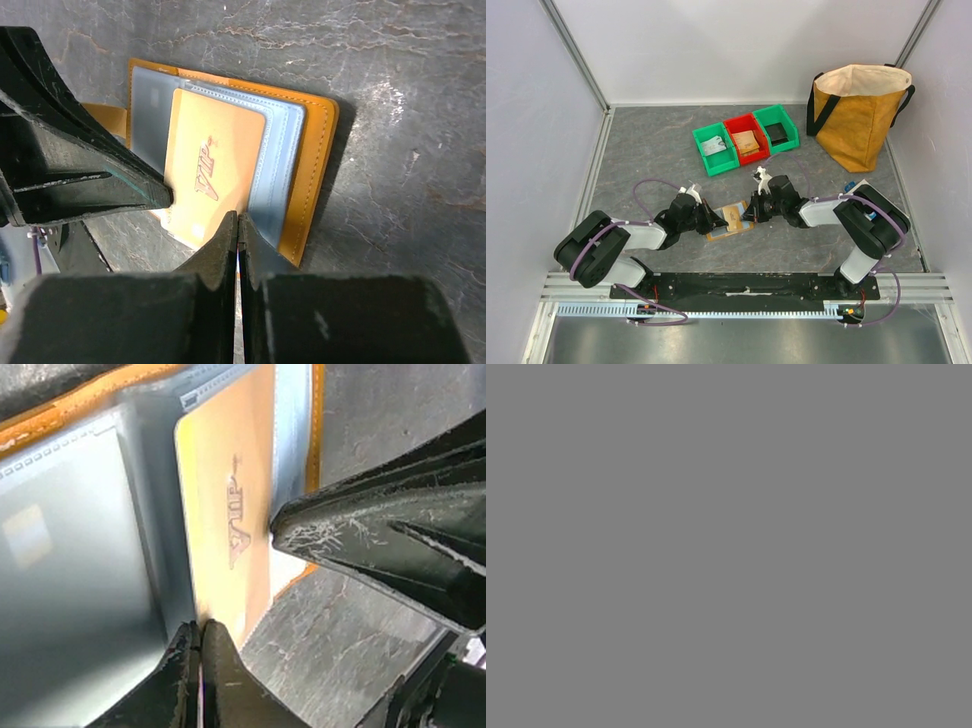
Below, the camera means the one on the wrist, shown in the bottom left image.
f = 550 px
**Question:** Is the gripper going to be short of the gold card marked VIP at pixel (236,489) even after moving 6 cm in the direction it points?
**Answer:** Nope.

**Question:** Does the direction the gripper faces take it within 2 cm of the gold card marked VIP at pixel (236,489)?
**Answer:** Nope.

